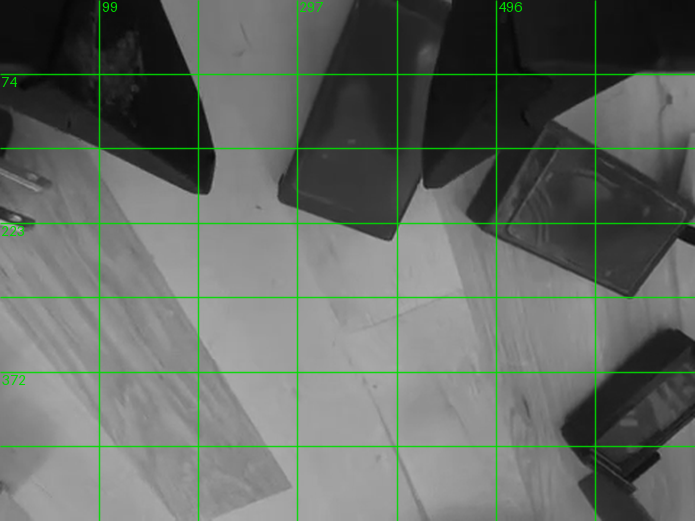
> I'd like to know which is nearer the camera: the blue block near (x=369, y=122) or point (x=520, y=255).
The blue block near (x=369, y=122).
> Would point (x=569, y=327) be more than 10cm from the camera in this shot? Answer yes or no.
Yes.
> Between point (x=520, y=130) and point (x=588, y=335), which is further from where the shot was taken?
Point (x=588, y=335).
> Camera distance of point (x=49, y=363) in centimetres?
15.2cm.
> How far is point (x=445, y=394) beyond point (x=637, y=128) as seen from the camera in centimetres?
3.2cm.
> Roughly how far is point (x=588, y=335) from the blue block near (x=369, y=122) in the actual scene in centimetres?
12.0cm.
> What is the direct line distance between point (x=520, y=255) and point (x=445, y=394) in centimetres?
6.0cm.
